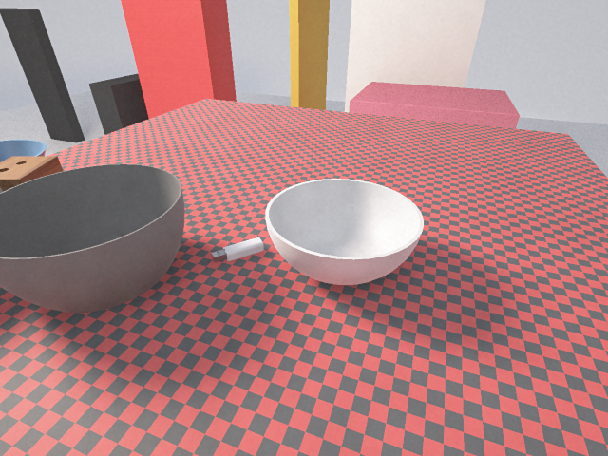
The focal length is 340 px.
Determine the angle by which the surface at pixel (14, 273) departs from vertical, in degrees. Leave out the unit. 4
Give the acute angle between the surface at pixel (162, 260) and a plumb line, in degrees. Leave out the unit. 20
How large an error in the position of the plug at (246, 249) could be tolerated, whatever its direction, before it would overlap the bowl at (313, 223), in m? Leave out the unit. 0.022
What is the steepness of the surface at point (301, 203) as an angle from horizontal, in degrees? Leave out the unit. 69
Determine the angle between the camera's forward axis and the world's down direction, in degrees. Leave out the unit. 57
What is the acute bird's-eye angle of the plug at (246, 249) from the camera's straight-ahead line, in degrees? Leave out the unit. 61
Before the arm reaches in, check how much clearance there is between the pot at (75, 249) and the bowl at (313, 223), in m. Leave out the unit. 0.071
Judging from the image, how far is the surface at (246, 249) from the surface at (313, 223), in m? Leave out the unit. 0.076
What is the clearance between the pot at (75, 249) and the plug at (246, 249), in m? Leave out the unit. 0.029
